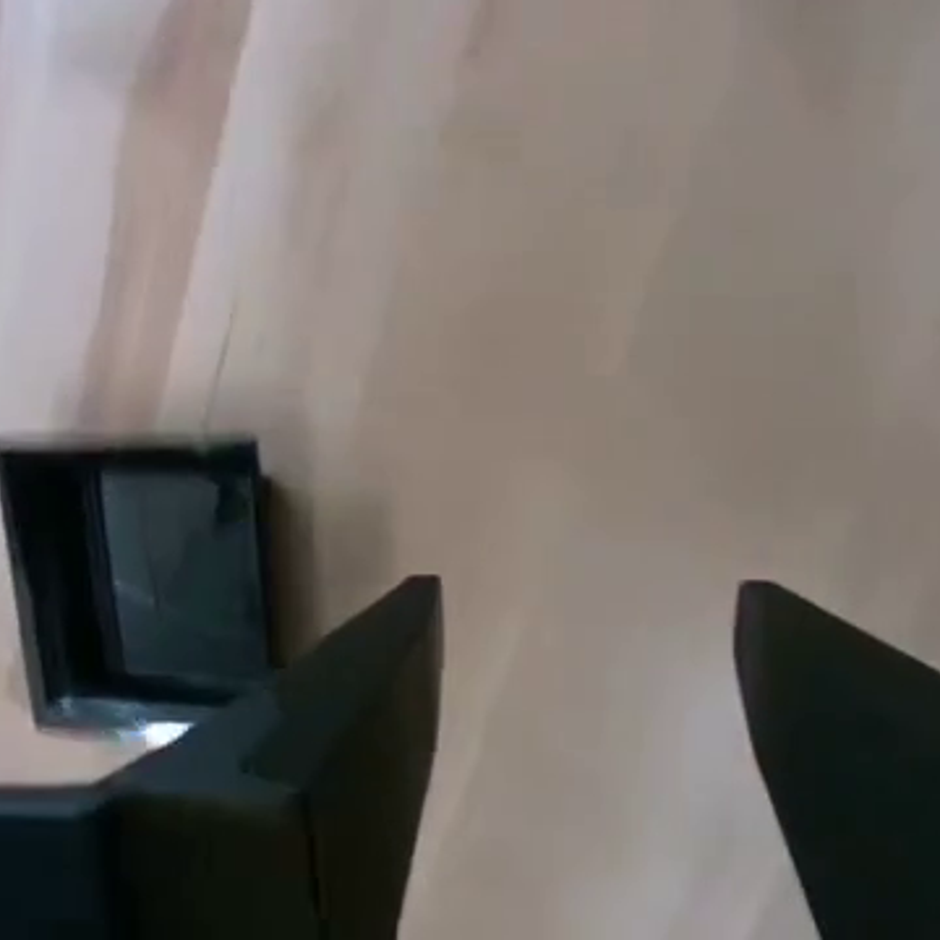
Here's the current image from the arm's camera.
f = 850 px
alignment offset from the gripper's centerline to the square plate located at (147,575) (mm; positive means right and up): -94, -28
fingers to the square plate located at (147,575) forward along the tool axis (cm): 6.9
